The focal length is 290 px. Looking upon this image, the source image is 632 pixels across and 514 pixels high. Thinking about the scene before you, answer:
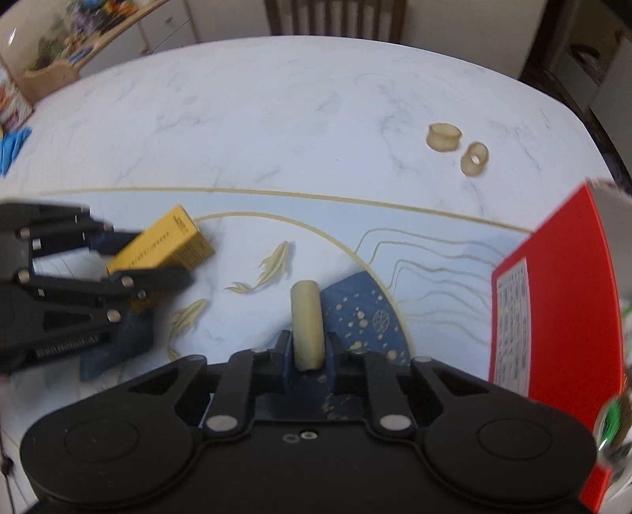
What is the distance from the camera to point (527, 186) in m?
0.21

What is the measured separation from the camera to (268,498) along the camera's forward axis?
0.04 metres

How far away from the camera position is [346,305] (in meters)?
0.18

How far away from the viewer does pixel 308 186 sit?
0.718ft

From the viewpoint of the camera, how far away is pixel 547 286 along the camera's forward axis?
4.45 inches

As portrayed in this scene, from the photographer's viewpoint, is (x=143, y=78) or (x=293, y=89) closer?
(x=293, y=89)

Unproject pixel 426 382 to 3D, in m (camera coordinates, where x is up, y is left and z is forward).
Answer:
(-0.032, -0.033, 0.075)

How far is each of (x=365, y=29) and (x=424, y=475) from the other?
3.606 feet

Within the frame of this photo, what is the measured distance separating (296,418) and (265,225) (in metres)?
0.13

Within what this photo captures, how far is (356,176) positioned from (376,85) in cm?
14.1

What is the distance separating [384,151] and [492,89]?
0.726ft

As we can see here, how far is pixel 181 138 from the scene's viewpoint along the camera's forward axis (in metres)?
0.25

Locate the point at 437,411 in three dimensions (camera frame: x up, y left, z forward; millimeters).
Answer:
(-36, -32, 63)

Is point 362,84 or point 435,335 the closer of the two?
point 435,335

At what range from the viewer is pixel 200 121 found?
261 millimetres

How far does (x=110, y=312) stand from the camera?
120 mm

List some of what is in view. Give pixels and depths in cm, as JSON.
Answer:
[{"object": "pale cylinder", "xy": [307, 328], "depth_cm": 14.1}, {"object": "red box", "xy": [553, 301], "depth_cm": 10.6}]

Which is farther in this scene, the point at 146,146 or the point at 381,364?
the point at 146,146
